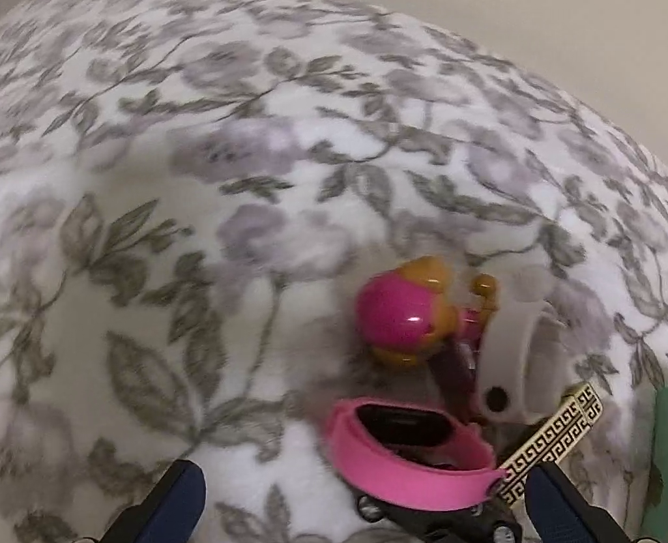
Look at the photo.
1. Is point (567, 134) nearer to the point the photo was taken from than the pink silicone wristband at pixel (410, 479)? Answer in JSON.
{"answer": false}
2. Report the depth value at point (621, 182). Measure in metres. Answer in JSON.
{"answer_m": 0.285}
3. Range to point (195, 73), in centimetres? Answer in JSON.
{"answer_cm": 25.9}
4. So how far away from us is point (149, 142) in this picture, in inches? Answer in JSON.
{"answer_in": 8.0}
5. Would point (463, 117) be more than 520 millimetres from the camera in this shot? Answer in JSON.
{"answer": false}
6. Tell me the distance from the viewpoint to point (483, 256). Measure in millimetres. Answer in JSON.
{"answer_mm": 209}
